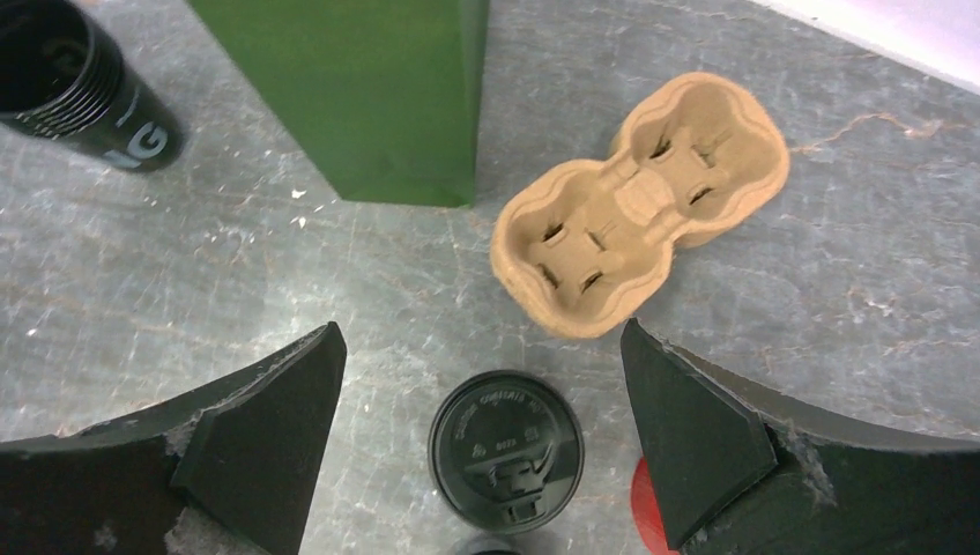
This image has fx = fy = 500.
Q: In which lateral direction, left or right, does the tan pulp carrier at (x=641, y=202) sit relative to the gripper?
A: To reach the tan pulp carrier at (x=641, y=202), the hand has to go right.
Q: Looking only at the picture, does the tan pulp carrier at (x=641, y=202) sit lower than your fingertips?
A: No.
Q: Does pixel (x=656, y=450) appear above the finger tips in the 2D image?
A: No.
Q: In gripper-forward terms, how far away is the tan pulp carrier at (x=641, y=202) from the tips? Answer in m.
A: The remaining forward travel before the fingers are even with the tan pulp carrier at (x=641, y=202) is 0.165 meters.
